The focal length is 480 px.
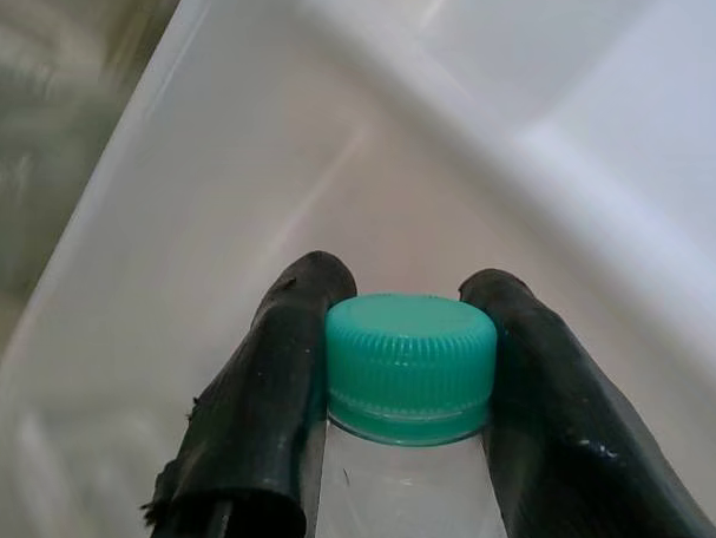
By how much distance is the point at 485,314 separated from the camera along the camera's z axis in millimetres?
78

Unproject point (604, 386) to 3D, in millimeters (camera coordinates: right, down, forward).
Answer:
(32, 15, 62)

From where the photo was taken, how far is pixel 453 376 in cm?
6.9

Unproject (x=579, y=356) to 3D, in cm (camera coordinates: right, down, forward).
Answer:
(3.0, 1.2, 6.5)

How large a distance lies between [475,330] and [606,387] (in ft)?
0.063

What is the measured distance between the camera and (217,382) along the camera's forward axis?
6.3 cm

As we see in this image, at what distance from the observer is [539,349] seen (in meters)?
0.067

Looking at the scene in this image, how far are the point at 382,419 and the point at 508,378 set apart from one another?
20 millimetres

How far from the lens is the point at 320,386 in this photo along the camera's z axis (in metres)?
0.069

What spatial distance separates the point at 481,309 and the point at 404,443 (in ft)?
0.084

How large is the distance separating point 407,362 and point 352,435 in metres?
0.016

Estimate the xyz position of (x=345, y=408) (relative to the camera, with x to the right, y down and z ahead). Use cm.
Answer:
(-0.2, 2.1, 7.2)

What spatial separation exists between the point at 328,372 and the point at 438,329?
0.018 metres

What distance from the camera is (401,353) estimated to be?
0.068m

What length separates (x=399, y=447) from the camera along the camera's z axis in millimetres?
73

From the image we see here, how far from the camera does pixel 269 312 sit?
74mm

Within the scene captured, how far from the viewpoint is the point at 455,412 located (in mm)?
71
